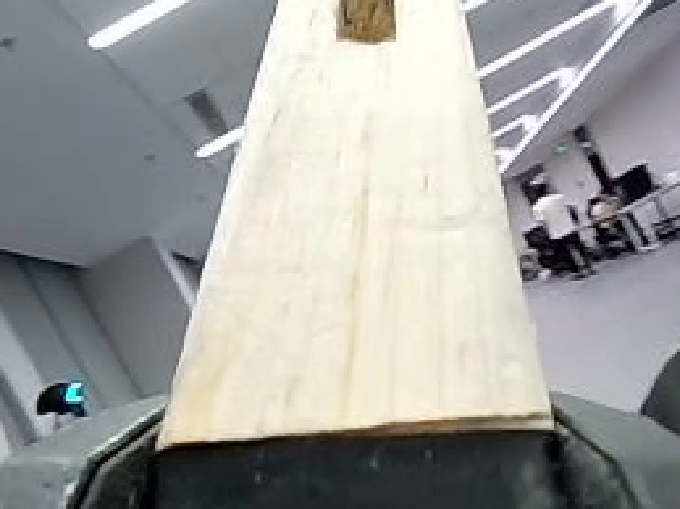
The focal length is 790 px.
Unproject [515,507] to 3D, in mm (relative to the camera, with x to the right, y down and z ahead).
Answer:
(16, 23, 69)

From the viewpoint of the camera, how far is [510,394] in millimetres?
76

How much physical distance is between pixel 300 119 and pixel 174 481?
0.188 feet

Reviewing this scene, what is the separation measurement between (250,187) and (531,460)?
0.166ft

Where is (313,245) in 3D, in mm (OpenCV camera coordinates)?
(-3, -1, 96)

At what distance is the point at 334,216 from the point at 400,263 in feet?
0.038

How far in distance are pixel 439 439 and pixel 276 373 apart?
0.018 metres

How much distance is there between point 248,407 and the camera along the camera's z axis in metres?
0.078

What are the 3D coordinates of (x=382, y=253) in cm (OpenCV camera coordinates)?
(0.5, 0.0, 9.4)

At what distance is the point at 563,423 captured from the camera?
0.075 m

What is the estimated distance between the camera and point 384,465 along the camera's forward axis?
0.072 m

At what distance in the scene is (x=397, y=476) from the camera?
0.235 ft

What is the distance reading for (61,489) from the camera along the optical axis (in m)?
0.066

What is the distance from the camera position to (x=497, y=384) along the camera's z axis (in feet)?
0.254

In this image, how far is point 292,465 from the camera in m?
0.073

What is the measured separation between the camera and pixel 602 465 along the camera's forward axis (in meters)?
0.066
